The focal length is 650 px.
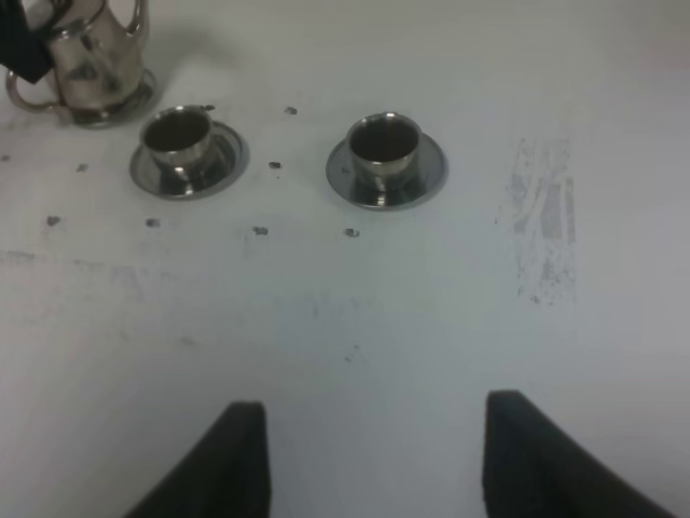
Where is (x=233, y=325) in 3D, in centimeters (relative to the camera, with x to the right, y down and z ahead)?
(-7.5, 4.2, 44.3)

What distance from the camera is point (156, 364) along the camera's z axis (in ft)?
1.406

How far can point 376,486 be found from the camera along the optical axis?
1.192 feet

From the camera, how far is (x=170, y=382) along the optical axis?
0.418 metres

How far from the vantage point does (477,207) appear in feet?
1.623

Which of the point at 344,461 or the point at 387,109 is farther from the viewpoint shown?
the point at 387,109

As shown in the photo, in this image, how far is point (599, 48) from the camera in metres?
0.612

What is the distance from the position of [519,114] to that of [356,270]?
0.216 meters

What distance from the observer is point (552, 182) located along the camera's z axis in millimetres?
505

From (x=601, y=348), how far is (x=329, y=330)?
172 millimetres

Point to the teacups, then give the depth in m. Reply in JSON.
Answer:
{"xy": [178, 134], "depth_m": 0.532}

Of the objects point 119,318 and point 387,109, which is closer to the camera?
point 119,318

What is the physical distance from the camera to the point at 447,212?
0.494 metres

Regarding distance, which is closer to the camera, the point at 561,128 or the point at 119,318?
the point at 119,318

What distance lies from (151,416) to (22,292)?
0.156m

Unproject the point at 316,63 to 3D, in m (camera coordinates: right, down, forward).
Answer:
(-0.026, -0.196, 0.639)

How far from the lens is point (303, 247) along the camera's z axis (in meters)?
0.483

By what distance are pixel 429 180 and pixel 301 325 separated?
0.160m
